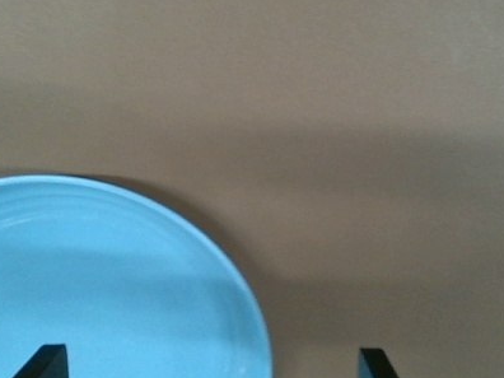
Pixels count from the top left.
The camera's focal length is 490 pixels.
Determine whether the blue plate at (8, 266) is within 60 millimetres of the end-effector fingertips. Nope.
